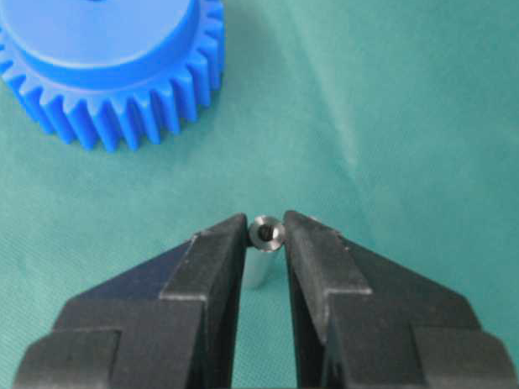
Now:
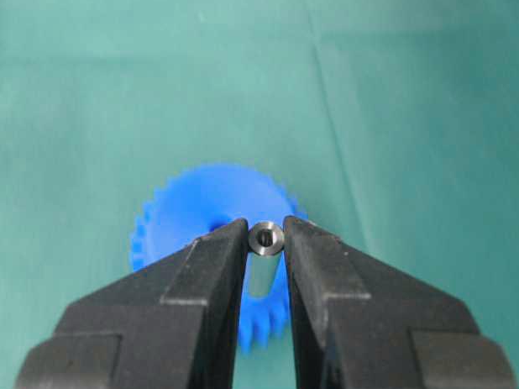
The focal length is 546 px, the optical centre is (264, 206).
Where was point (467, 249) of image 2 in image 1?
[398, 15]
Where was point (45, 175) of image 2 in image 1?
out of view
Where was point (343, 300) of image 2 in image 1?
on the gripper
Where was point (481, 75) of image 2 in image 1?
out of view
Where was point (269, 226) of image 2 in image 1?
moved
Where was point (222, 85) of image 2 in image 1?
out of view
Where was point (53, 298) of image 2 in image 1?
out of view
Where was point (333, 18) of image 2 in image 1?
out of view
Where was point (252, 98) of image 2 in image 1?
out of view
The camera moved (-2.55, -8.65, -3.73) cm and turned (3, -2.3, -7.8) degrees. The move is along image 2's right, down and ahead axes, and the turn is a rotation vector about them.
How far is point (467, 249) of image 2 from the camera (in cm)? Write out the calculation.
Same point in image 1: (398, 15)
Lens distortion: small
With the camera's turn undone = (398, 15) rotated by (-3, 2.3, 7.8) degrees = (442, 66)
Parallax in y = 66 - 249 = -183 px
Pixels from centre = 66 - 206 = -140 px
Depth = (focal length * move down - pixels from centre * move ahead) / parallax = (546 * (-8.65) - (-140) * (-3.73)) / (-183) = (-4722.9 - 522.2) / (-183) = -5245.1 / (-183) = 28.7 cm
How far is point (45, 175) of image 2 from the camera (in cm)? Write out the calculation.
Same point in image 1: out of view, so can't triangulate
Estimated depth: about 28.6 cm
